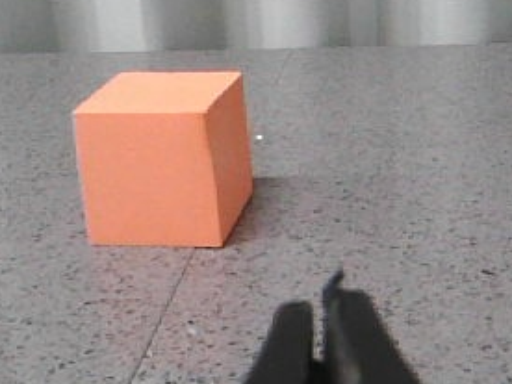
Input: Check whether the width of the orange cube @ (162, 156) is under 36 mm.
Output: No.
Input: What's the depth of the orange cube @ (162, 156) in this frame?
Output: 15.1 in.
